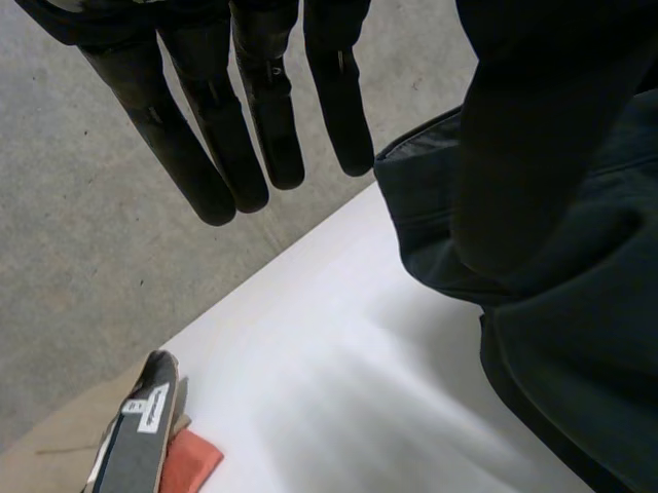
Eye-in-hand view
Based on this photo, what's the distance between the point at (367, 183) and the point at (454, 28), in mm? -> 380 mm
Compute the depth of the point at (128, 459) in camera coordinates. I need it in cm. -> 34.0 cm
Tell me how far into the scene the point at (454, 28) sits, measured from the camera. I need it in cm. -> 82.7 cm
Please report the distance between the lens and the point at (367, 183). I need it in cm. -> 78.6 cm
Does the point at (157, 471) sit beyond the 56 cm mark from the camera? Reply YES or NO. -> NO
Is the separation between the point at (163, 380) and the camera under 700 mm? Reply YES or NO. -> YES
